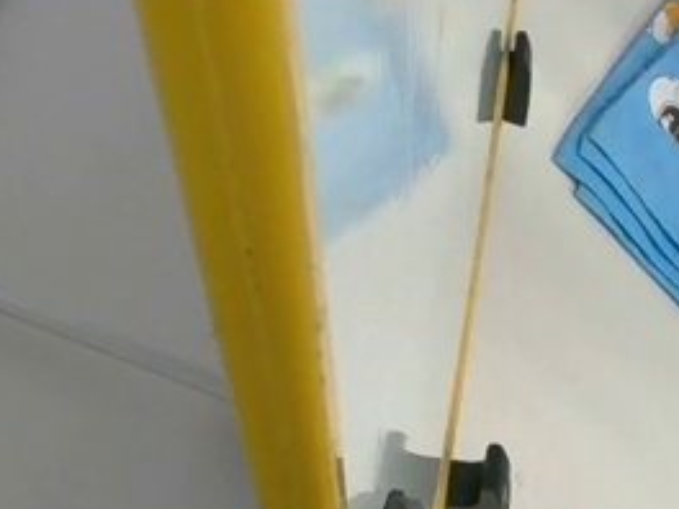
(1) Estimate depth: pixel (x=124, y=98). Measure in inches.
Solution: 12.1 in.
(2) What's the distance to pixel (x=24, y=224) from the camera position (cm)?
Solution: 27.0 cm.
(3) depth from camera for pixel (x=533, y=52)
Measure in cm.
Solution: 43.9 cm.
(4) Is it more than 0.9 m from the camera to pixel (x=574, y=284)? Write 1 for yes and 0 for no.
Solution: 0
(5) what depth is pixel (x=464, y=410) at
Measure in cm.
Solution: 32.2 cm.
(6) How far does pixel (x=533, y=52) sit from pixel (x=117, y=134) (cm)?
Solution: 19.8 cm.
